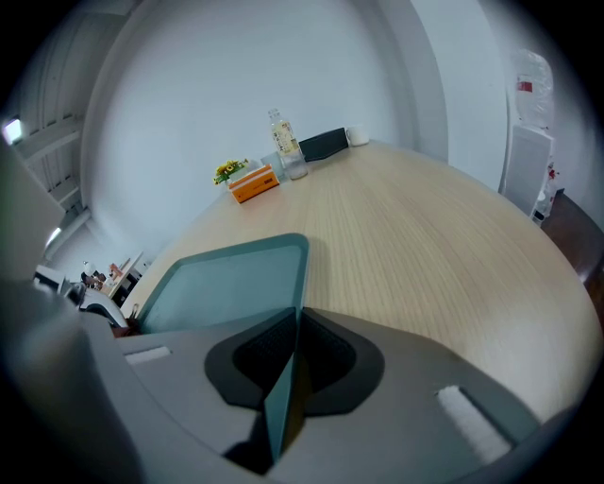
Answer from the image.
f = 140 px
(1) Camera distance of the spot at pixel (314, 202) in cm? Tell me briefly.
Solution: 26.4 centimetres, roughly.
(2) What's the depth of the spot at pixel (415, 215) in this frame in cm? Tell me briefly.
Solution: About 14.9 centimetres.
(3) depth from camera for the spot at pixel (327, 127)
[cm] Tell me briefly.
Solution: I'd say 65.2 centimetres.
